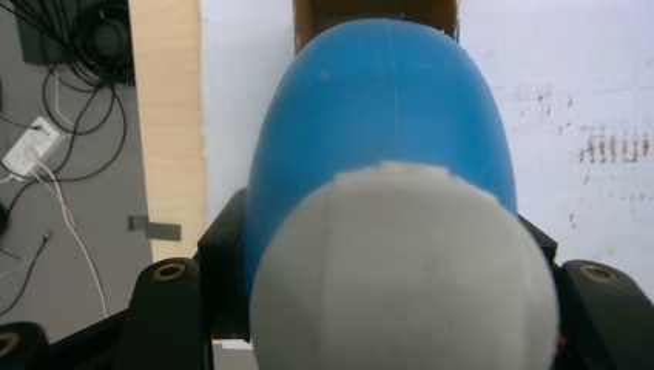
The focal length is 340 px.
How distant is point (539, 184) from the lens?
0.367 m

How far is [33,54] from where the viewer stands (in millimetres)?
1052

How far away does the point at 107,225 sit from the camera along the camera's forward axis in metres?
1.112

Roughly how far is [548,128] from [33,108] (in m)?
1.403

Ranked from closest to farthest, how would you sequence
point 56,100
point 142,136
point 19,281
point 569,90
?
point 569,90 → point 142,136 → point 56,100 → point 19,281

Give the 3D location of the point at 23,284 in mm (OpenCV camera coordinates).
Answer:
(-1059, 349, 1164)

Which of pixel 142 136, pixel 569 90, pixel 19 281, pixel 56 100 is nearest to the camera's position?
pixel 569 90

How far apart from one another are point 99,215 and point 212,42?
101.0 cm

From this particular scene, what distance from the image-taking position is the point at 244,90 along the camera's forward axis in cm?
37.0

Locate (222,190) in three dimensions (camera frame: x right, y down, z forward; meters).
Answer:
(-0.120, 0.006, 0.390)

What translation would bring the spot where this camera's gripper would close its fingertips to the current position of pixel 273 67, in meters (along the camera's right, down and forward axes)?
(-0.067, -0.136, 0.252)

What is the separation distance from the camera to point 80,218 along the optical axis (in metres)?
1.115

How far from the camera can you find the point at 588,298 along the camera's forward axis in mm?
70

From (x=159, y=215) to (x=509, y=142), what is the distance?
1.370ft

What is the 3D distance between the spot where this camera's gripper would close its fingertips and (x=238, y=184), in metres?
0.297

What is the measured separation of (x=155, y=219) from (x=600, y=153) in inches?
20.45

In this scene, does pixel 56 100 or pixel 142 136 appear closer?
pixel 142 136

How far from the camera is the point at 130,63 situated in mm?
1037

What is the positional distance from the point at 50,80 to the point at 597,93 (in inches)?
54.53

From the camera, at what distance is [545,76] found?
0.352m

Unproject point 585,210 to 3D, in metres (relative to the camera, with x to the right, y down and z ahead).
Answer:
(0.289, 0.028, 0.368)

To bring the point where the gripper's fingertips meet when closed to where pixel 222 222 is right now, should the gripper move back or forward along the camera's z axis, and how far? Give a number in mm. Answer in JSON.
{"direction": "back", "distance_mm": 18}

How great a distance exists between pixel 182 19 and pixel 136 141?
838mm

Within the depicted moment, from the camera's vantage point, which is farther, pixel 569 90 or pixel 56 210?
pixel 56 210

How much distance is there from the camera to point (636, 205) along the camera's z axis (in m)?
0.364

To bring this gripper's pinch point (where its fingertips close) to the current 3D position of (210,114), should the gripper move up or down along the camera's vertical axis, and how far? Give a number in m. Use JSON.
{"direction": "up", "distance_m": 0.086}

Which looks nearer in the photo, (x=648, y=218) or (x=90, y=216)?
(x=648, y=218)
